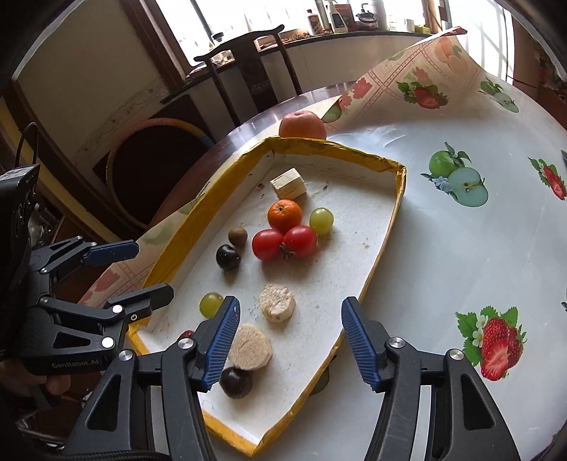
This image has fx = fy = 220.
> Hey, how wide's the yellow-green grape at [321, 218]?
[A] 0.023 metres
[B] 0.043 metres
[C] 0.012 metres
A
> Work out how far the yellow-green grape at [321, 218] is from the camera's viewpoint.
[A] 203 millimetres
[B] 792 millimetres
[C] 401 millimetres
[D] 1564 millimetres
A
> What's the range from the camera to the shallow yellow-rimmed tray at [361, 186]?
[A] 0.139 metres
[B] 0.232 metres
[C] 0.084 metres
B
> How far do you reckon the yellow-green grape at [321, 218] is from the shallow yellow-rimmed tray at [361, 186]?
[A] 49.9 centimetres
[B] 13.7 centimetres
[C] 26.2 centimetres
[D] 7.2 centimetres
D
